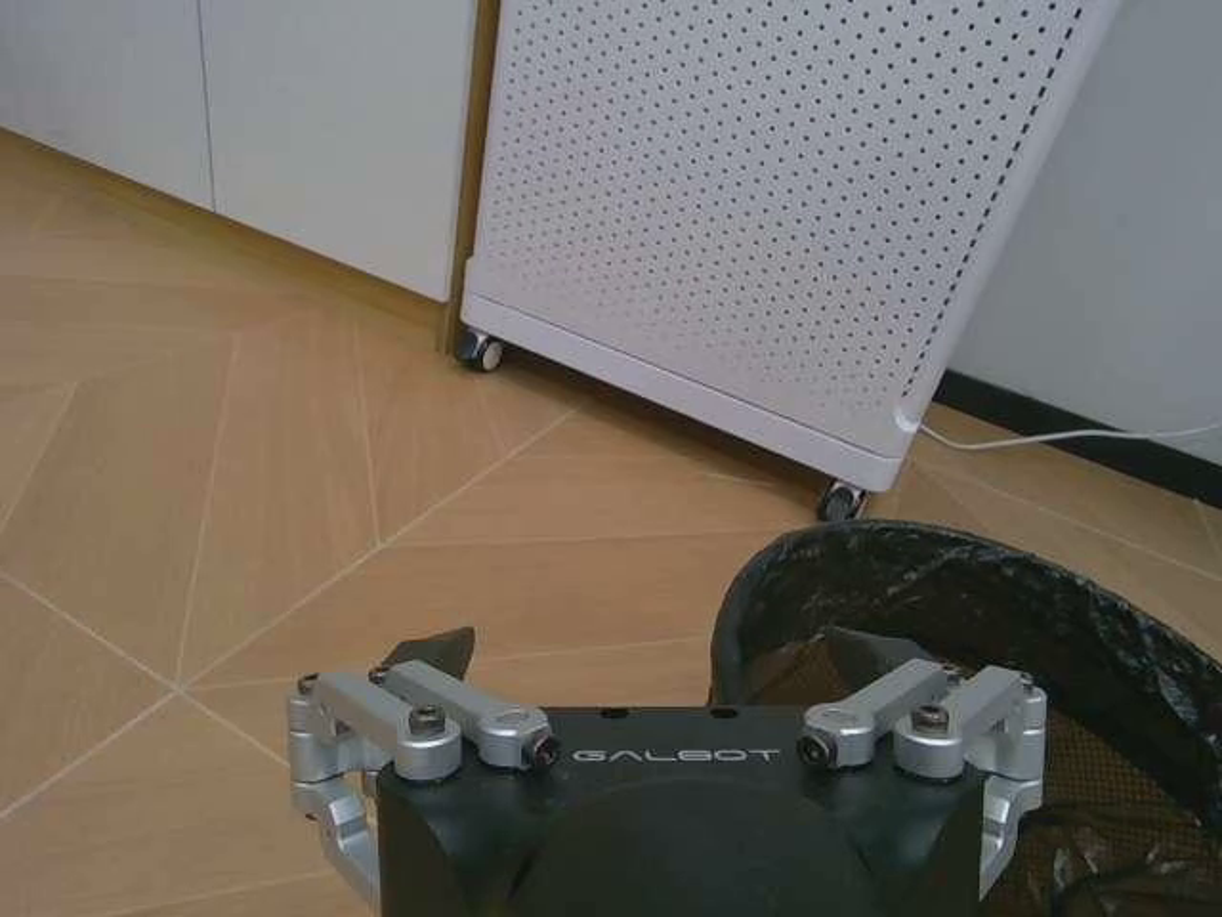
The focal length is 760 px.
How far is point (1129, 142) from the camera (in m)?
0.961
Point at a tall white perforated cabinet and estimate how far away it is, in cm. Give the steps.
Location: (764, 213)
Edges: (495, 51), (993, 267)
Apparent size = sqrt((993 - 495)^2 + (267 - 51)^2) = 543 px
Physical size ≈ 54.3 cm
Distance = focal length * physical size / apparent size = 760 * 54.3 / 543 = 76.0 cm
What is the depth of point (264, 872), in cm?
41.2
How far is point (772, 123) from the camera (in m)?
0.694
